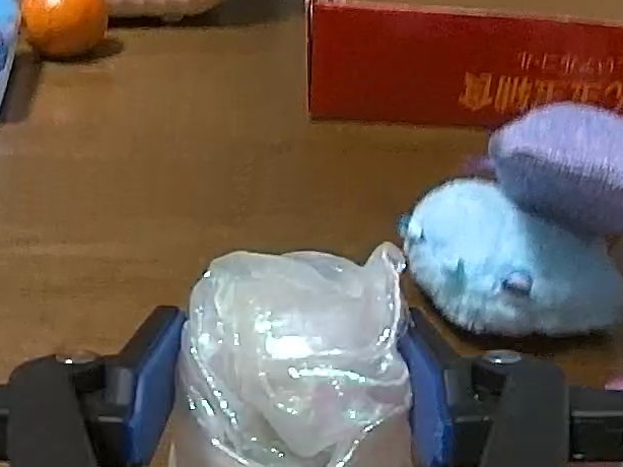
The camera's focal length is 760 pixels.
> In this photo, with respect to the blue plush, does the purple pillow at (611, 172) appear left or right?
Right.
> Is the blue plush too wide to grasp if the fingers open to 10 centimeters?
Nope.
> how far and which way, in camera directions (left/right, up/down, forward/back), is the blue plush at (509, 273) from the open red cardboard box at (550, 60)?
Left: 7.4 centimeters, down: 8.9 centimeters, back: 16.7 centimeters.
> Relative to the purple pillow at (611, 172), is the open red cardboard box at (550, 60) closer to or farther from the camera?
Farther.
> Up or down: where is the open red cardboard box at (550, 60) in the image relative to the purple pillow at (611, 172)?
Up.
